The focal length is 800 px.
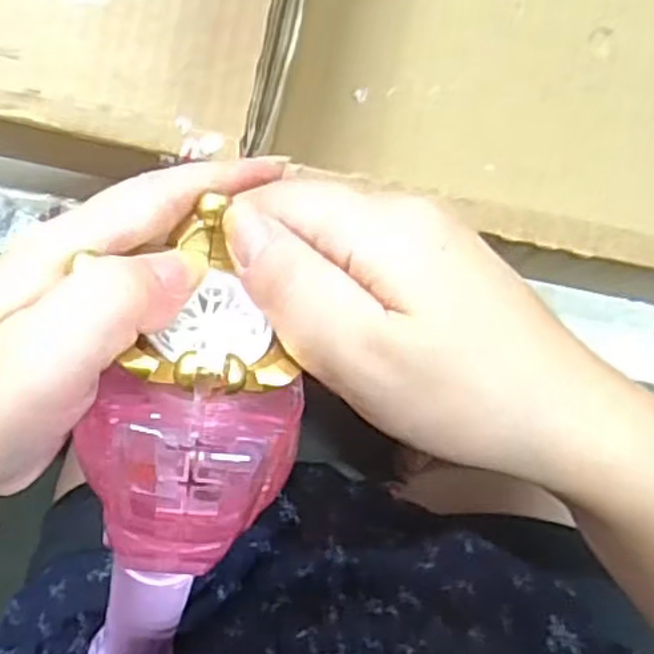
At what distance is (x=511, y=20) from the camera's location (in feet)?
1.177

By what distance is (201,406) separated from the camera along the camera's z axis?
0.224 metres

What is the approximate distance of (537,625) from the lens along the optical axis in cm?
39.4

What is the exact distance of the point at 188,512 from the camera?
0.727 ft

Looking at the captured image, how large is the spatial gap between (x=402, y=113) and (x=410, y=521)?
23.2cm

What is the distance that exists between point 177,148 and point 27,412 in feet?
0.415

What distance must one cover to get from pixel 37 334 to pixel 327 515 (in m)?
0.327

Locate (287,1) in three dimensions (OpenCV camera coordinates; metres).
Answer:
(-0.016, -0.108, 0.302)

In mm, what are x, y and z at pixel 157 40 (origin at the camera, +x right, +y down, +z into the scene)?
(-71, -114, 347)

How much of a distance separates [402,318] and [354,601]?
0.232 metres

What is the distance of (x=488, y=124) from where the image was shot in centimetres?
35.5

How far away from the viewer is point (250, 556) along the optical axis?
468 mm

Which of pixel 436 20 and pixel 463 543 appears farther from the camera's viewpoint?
pixel 463 543

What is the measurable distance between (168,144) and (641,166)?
191mm

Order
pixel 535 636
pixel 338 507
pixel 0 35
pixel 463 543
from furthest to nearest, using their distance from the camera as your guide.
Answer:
pixel 338 507
pixel 463 543
pixel 535 636
pixel 0 35

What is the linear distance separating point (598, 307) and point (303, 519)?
9.01 inches

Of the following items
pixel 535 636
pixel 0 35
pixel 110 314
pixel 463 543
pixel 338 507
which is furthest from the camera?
pixel 338 507

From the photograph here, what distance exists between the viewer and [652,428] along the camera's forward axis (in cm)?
22.7

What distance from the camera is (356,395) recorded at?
0.214 metres

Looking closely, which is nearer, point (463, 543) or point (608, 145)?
point (608, 145)

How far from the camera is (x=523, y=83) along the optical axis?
0.356 m

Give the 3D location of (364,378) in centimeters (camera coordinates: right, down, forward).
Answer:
(0.9, 1.4, 21.1)

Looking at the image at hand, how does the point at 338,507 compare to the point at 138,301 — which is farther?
the point at 338,507
